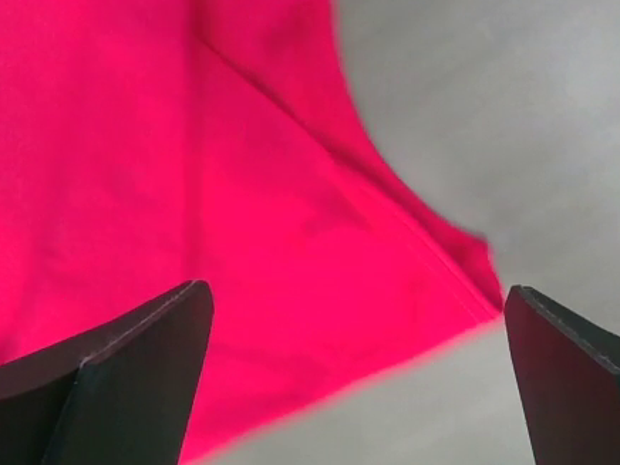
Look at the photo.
Query: Along the viewing direction, how far away is the spot at pixel <575, 242> in m?
Result: 0.260
Query: What's the distance from my viewpoint to the spot at pixel <344, 121> in m?
Result: 0.253
Query: Would you say the spot at pixel <287, 63> lies more than 0.3 meters from where the camera is? Write 1 for yes and 0 for no.
Result: 0
Query: Roughly how far is the spot at pixel <569, 172> from the spot at pixel <164, 188> in the actual scene in m?
Result: 0.192
